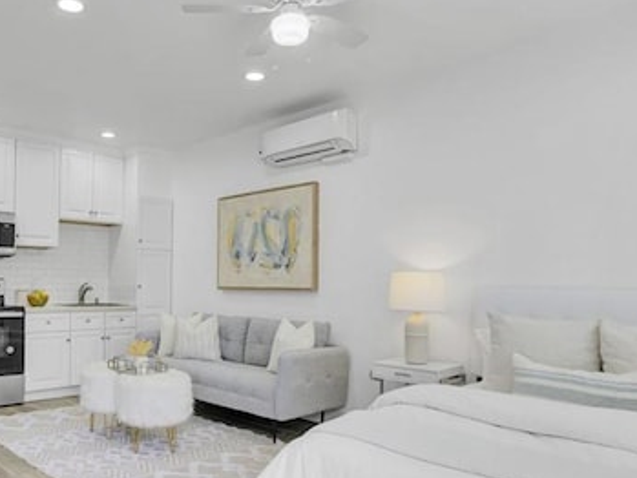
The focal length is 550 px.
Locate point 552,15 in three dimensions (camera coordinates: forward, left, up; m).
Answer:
(3.33, -1.20, 1.17)

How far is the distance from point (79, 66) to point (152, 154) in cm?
226

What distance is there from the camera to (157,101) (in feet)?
14.4

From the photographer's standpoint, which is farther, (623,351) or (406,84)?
(406,84)

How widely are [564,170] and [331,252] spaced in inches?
68.1

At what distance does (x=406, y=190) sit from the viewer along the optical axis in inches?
163

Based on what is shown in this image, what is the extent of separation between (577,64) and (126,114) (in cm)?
327

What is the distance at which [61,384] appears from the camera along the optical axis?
4.89m

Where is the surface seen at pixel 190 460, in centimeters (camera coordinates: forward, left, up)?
(332, 81, -142)

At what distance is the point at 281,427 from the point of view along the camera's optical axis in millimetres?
4302

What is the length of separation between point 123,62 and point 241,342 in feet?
8.11

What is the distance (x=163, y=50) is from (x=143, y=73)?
45cm

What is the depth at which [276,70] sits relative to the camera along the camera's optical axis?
12.8 ft

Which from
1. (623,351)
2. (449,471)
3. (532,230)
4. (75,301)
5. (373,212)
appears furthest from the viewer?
(75,301)

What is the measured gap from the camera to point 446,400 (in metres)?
2.34

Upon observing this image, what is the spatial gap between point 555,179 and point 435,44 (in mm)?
1064

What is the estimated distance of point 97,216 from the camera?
560 centimetres

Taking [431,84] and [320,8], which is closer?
[320,8]

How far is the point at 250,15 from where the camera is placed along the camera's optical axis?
10.1 ft

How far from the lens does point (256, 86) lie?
4.16 m

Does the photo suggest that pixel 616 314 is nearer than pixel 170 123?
Yes

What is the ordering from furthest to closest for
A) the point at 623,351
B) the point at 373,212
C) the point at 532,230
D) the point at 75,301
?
1. the point at 75,301
2. the point at 373,212
3. the point at 532,230
4. the point at 623,351

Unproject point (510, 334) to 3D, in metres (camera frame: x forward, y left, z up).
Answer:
(3.06, -0.97, -0.51)
